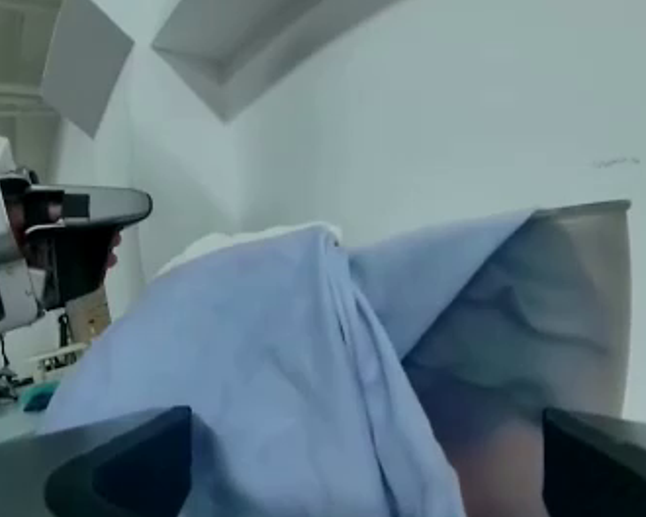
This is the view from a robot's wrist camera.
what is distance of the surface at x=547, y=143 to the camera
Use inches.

~9.6 inches

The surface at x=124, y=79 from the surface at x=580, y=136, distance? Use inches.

~29.1 inches

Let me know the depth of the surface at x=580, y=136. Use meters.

~0.220 meters

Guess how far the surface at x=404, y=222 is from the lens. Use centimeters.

~35.7 centimeters

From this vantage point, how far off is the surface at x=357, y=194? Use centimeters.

~39.8 centimeters

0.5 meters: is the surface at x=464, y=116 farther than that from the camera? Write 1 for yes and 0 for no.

0

